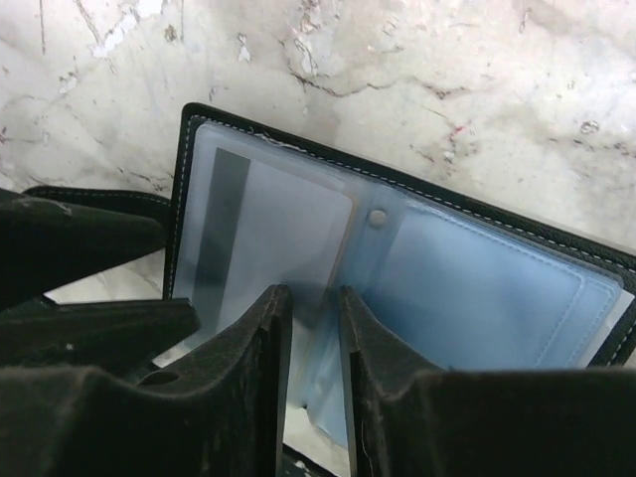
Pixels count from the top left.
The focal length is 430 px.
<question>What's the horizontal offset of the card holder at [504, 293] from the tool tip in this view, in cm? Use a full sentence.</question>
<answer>The left/right gap between the gripper fingers and the card holder at [504, 293] measures 5.7 centimetres right.</answer>
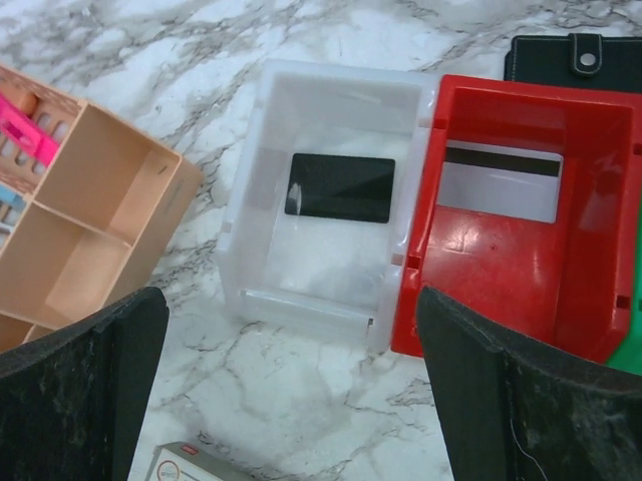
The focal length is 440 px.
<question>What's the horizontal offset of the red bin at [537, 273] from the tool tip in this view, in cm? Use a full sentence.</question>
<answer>The left/right gap between the gripper fingers and the red bin at [537, 273] measures 17.4 centimetres right.</answer>
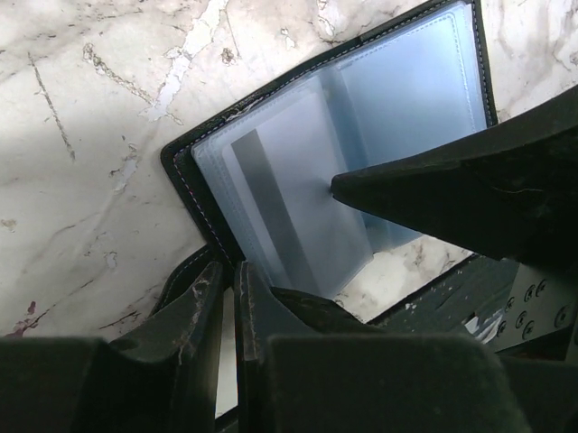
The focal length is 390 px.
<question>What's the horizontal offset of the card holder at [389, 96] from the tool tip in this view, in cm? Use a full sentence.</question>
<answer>The left/right gap between the gripper fingers and the card holder at [389, 96] measures 7.3 centimetres right.</answer>
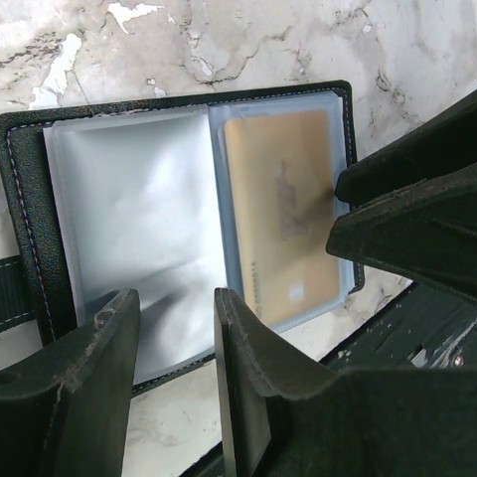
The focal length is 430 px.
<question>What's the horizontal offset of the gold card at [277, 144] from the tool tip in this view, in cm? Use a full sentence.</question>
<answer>The left/right gap between the gripper fingers and the gold card at [277, 144] measures 3.9 centimetres right.</answer>
